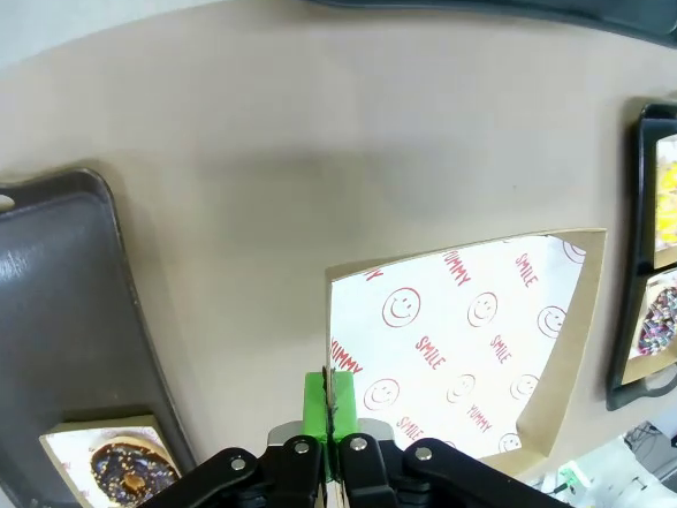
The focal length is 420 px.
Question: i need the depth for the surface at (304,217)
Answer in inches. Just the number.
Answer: 13.1

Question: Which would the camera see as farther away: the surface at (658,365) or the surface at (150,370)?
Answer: surface at (658,365)

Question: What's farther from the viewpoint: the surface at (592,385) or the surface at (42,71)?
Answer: surface at (592,385)

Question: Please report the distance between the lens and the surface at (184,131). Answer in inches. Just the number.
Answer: 11.6

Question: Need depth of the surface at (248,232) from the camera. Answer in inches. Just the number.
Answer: 12.8

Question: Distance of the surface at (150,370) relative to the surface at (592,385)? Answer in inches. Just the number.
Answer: 20.5

